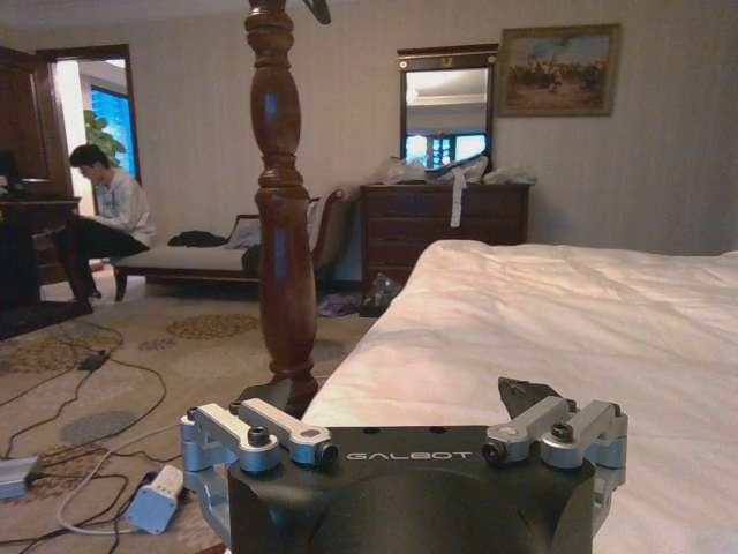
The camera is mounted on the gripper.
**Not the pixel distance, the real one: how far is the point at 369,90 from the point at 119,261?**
about 2.34 metres

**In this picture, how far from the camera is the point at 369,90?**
about 3.58 metres

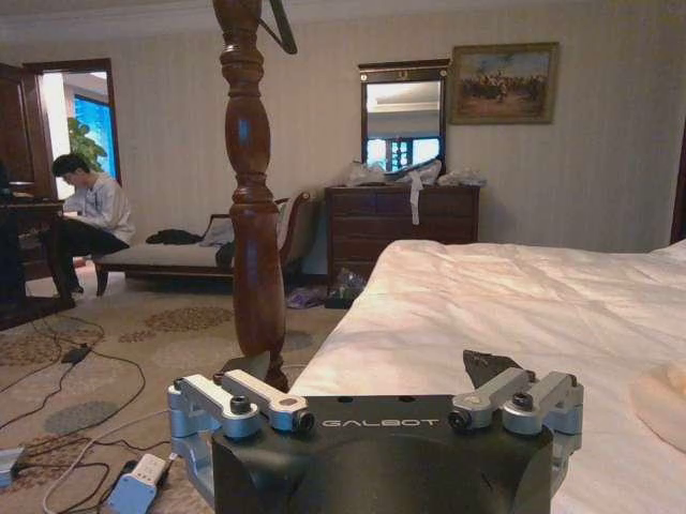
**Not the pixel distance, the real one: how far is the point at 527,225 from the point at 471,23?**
about 1.70 metres

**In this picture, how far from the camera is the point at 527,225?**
about 3.55 metres

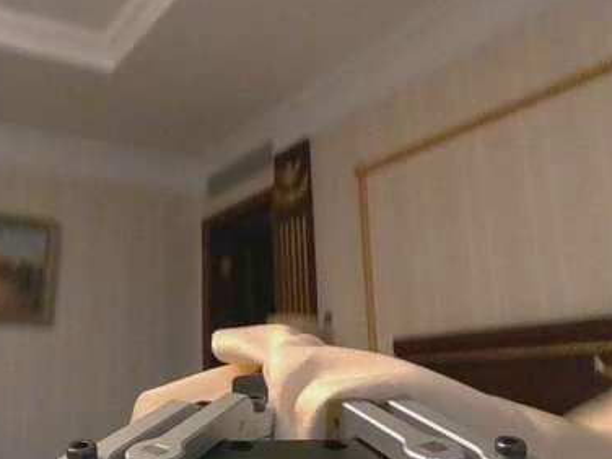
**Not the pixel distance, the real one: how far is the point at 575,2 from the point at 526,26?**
about 0.18 metres

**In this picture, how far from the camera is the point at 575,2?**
about 2.24 metres

